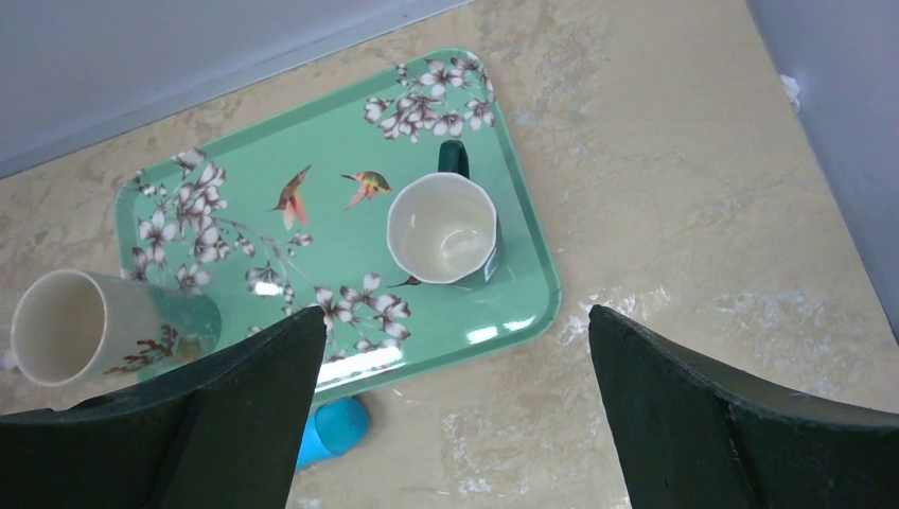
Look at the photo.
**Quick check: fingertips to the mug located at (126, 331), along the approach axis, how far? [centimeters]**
Looks like 13 cm.

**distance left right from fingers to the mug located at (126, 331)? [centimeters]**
Maybe 27 cm left.

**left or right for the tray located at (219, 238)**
Left, I think.

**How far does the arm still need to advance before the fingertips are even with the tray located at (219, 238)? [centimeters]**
28 cm or so.

